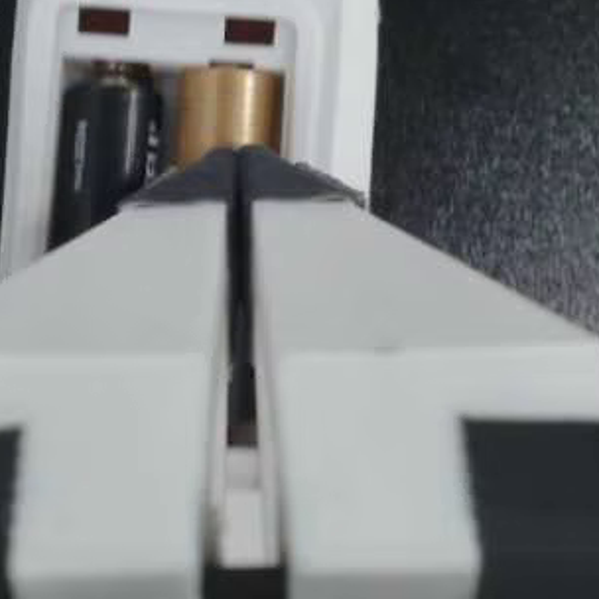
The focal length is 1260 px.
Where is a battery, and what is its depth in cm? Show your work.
Location: (109, 117)
Endpoints: (57, 152), (159, 162)
Size in the image = √((159 - 57)² + (162 - 152)²) = 102 px
Real size ≈ 1.4 cm
Distance from the camera = focal length · real size / size in the image = 1260 · 1.4 / 102 = 17.3 cm
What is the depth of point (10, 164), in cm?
17.8
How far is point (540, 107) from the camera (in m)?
0.196
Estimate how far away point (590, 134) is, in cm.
19.5
